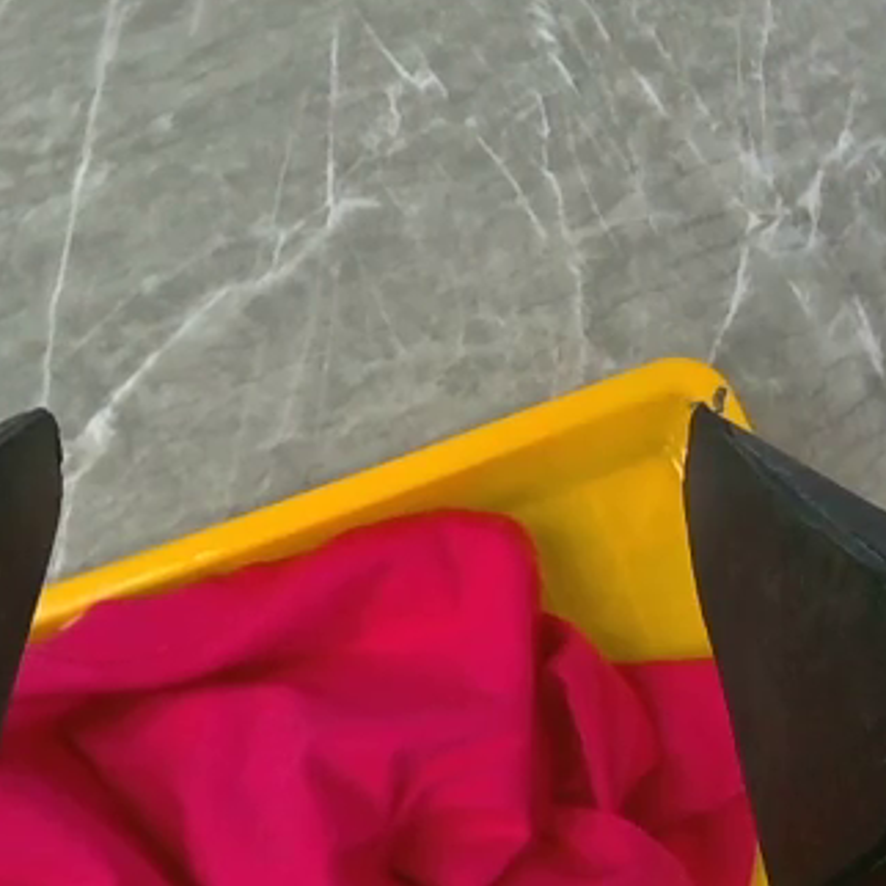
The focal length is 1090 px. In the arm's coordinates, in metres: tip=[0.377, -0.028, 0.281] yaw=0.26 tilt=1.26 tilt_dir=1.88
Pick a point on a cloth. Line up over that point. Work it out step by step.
Cloth: pixel (342, 755)
Spot straight below the gripper: (491, 614)
Gap right in the image ≈ -0.041 m
Gap up in the image ≈ -0.042 m
Image right, in the arm's axes = (cos(yaw), sin(yaw)) = (cos(0.26), sin(0.26)) = (0.966, 0.257)
Image up, in the arm's axes = (-sin(yaw), cos(yaw)) = (-0.257, 0.966)
Move = gap right × image right + gap up × image up = -0.041 × (0.966, 0.257) + (-0.042) × (-0.257, 0.966) = (-0.029, -0.051) m
New position = tip + move = (0.377, -0.028) + (-0.029, -0.051) = (0.348, -0.079) m
Distance to move = √((-0.029)² + (-0.051)²) = 0.059 m
Lined up to begin with (within 0.02 m)? 0.059 ≥ 0.02, so no
